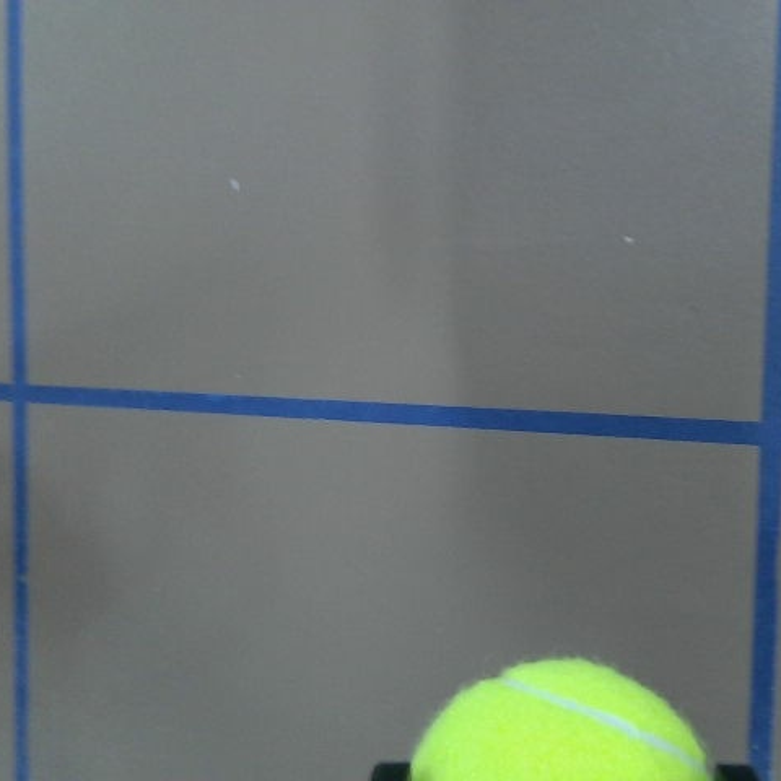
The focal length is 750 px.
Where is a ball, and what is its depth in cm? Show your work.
Pixel: (557, 719)
Edge pixels: (435, 719), (684, 719)
Apparent size = 684 - 435 = 249 px
Actual size: about 5.1 cm
Distance = focal length * actual size / apparent size = 750 * 5.1 / 249 = 15.4 cm
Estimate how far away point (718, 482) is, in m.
0.325
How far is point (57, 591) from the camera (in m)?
0.415
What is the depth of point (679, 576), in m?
0.330
